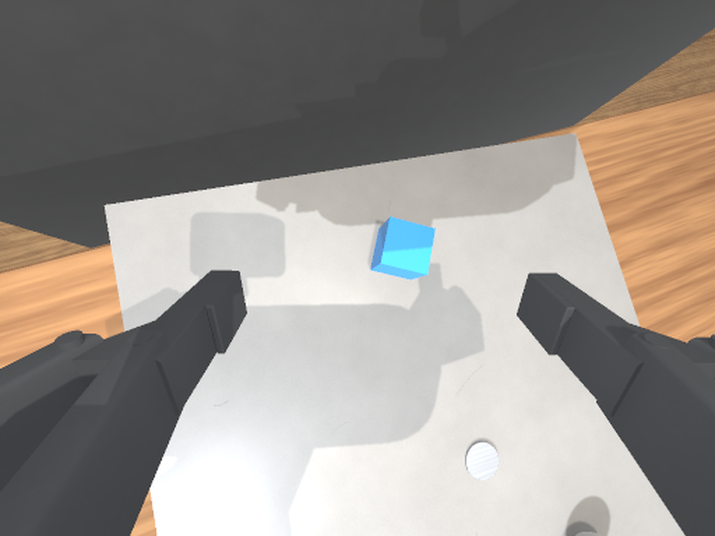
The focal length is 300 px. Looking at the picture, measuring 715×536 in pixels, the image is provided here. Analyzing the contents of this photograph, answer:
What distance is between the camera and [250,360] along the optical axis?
0.17 m

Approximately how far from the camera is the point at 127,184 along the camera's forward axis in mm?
674

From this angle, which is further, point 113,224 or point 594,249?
point 594,249

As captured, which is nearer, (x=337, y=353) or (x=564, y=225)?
(x=337, y=353)

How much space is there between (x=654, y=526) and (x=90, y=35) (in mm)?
696

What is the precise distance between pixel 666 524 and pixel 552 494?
8.5 cm

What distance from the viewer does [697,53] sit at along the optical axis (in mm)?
1549

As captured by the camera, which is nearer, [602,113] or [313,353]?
[313,353]

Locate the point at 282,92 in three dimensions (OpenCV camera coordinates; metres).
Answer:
(-0.137, -0.322, 0.555)

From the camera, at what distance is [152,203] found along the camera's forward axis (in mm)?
170

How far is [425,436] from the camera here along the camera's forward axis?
17.7 centimetres

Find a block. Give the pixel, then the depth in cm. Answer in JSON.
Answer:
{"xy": [402, 249], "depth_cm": 16.3}

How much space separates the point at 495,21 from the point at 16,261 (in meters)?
1.40

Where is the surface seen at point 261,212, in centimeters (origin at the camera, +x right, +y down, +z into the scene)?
(-5.7, -3.3, 17.9)

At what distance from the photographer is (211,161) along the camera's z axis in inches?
27.18

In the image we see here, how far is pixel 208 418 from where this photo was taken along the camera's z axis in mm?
160

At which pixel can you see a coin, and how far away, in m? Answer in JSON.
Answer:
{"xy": [482, 459], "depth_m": 0.179}

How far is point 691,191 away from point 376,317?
0.28 m

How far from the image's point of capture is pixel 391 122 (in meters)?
0.78
